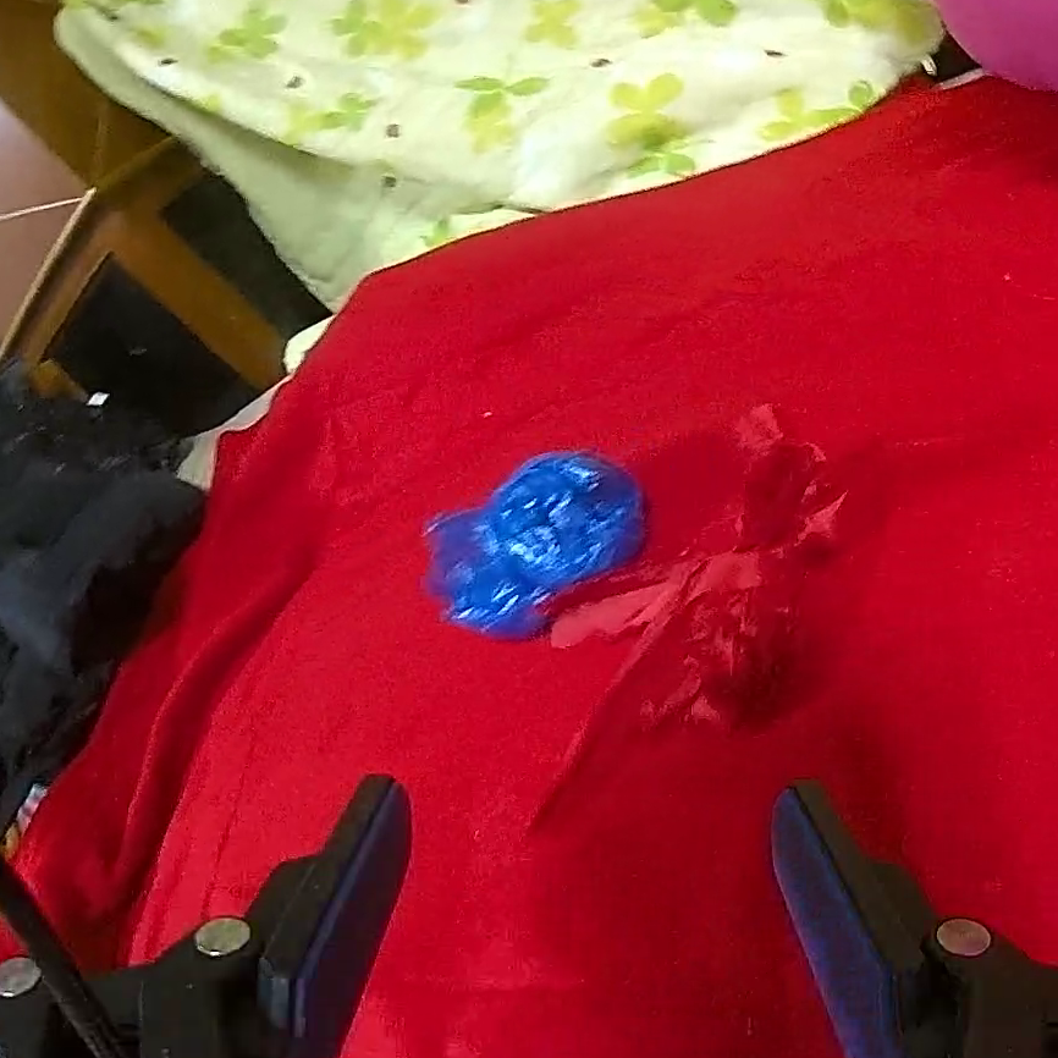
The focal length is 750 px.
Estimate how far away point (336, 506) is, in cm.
60.5
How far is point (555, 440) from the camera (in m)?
0.456
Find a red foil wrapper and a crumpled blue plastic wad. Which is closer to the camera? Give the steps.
Red foil wrapper: pixel (726, 609), depth ≈ 25.1 cm
Crumpled blue plastic wad: pixel (536, 541), depth ≈ 32.1 cm
Comparison: 25.1 < 32.1
Answer: red foil wrapper
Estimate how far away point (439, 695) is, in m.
0.377
